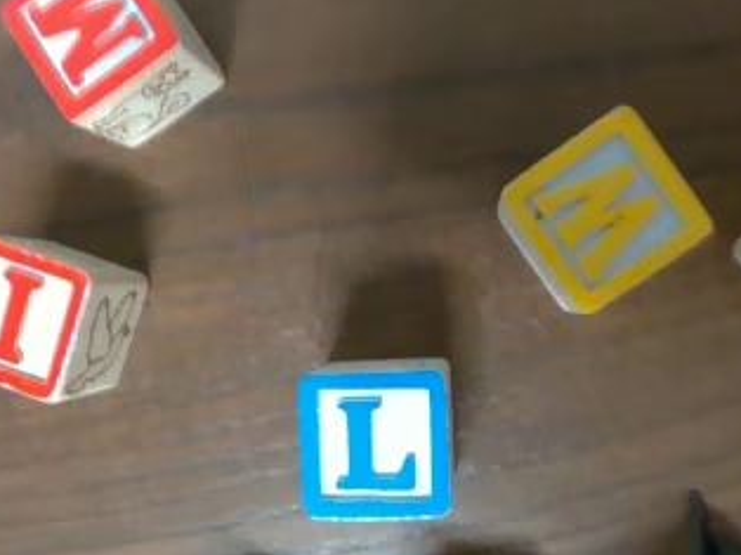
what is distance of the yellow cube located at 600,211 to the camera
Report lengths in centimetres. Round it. approx. 15 centimetres
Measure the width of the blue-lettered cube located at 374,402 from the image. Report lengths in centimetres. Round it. approx. 3 centimetres
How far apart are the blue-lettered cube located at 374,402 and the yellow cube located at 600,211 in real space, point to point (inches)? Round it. approx. 2 inches
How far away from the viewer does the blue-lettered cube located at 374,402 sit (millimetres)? approx. 154 millimetres
